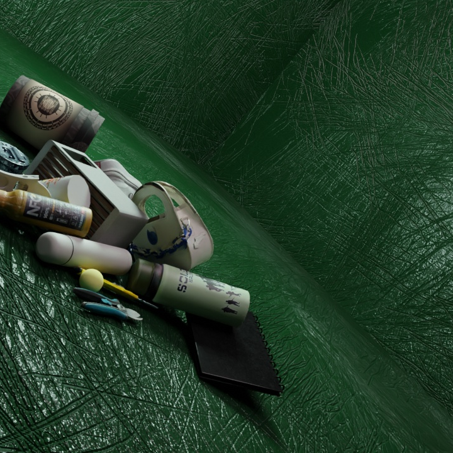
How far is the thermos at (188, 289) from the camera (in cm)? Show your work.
Edges: (128, 273), (248, 311)
Real size across the view: about 24.1 cm
Apparent size = sqrt((248 - 128)^2 + (311 - 273)^2) = 126 px
Focal length: about 580 px
Depth = focal length * real size / apparent size = 580 * 24.1 / 126 = 110.9 cm
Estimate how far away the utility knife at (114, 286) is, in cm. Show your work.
Edges: (79, 279), (158, 307)
Real size across the view: about 14.9 cm
Apparent size = sqrt((158 - 79)^2 + (307 - 279)^2) = 84 px
Depth = focal length * real size / apparent size = 580 * 14.9 / 84 = 102.9 cm
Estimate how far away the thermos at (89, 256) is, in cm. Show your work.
Edges: (35, 244), (132, 264)
Real size across the view: about 17.4 cm
Apparent size = sqrt((132 - 35)^2 + (264 - 244)^2) = 99 px
Depth = focal length * real size / apparent size = 580 * 17.4 / 99 = 101.9 cm
